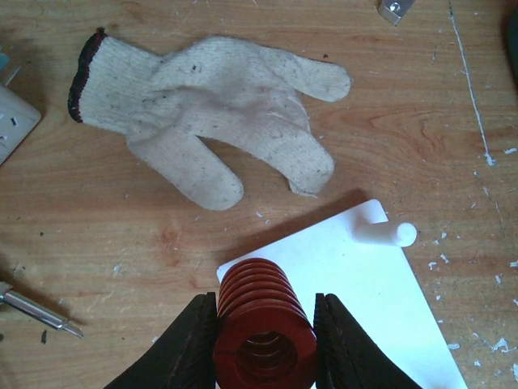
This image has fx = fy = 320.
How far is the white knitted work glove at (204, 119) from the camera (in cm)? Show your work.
Actual span ≈ 17.3 cm
Endpoints: (70, 92), (318, 143)
Span in the image = √((318 − 70)² + (143 − 92)²) = 253 px
Depth = focal length × actual span ÷ span in the image = 320 × 17.3 ÷ 253 = 21.9 cm
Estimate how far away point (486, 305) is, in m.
0.223
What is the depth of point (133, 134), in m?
0.218
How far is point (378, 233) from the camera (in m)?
0.171
